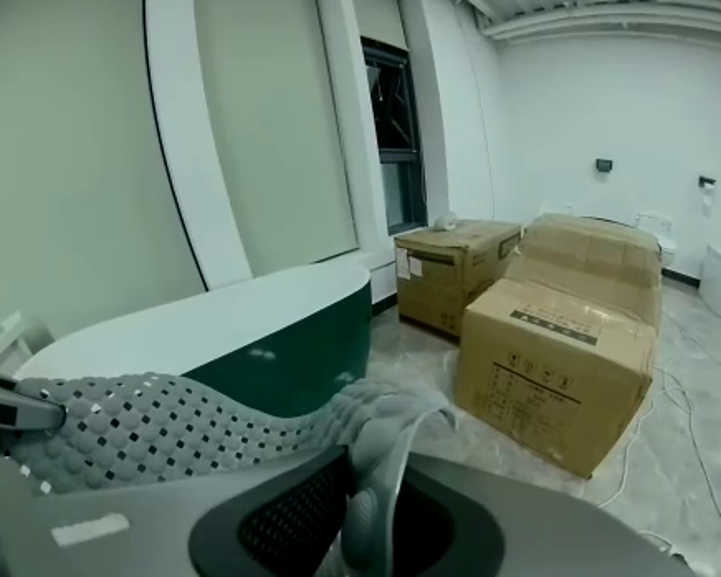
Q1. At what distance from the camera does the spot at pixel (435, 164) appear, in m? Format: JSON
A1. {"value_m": 1.893}

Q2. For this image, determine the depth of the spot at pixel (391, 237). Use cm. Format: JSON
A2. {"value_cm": 177.6}

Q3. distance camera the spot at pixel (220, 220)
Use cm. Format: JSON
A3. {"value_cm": 99.8}

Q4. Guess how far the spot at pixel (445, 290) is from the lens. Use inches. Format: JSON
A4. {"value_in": 46.5}

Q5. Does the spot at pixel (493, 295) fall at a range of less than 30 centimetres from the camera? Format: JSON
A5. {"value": false}

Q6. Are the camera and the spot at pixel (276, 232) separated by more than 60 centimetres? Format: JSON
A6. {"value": true}

